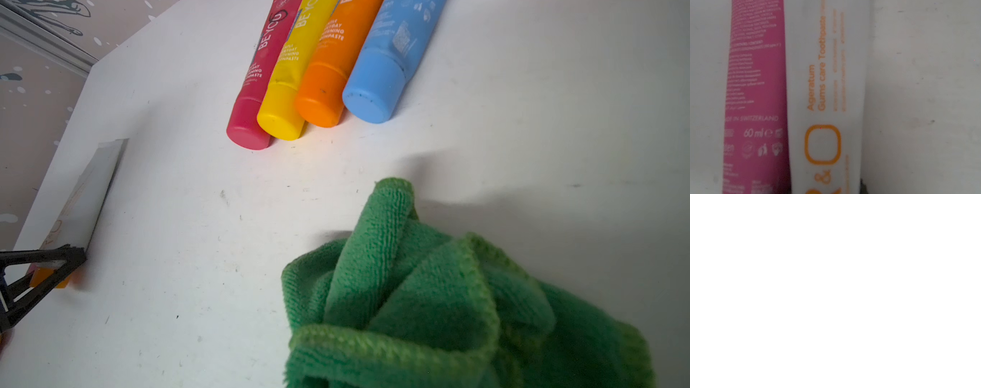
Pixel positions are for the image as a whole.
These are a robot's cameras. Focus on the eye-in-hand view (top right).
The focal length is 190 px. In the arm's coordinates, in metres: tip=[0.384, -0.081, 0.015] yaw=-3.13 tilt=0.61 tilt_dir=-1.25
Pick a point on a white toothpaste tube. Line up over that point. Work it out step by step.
White toothpaste tube: pixel (825, 64)
Spot straight below the gripper: (823, 192)
Error right in the image ≈ 0.005 m
Error up in the image ≈ 0.058 m
Image right, in the arm's axes = (cos(yaw), sin(yaw)) = (cos(-3.13), sin(-3.13)) = (-1.000, -0.012)
Image up, in the arm's axes = (-sin(yaw), cos(yaw)) = (0.012, -1.000)
Move = error right × image right + error up × image up = 0.005 × (-1.000, -0.012) + 0.058 × (0.012, -1.000) = (-0.004, -0.058) m
Target = tip + move = (0.384, -0.081) + (-0.004, -0.058) = (0.380, -0.139) m
Length of the move = √((-0.004)² + (-0.058)²) = 0.058 m
Lined up before the move (within 0.02 m)? 0.058 ≥ 0.02, so no
